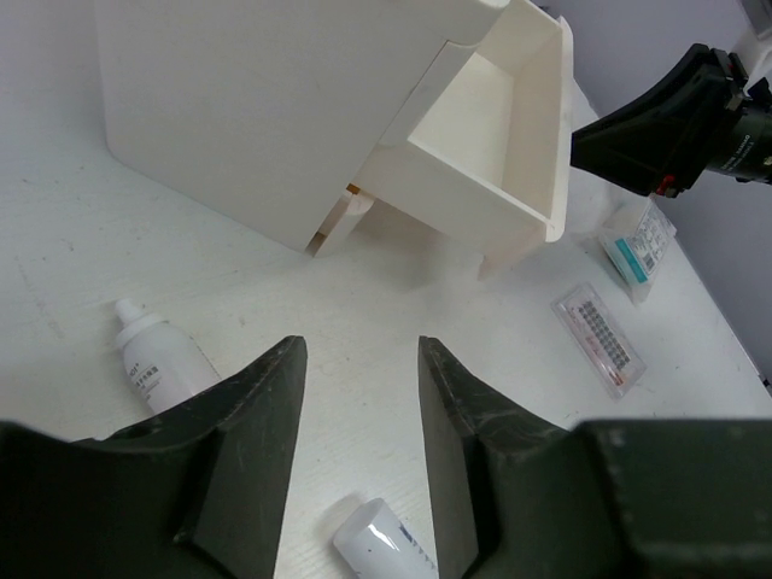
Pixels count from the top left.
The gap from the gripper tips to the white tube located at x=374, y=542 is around 8.3 in.
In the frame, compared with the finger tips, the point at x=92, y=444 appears lower.
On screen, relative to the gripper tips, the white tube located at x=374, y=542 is lower.
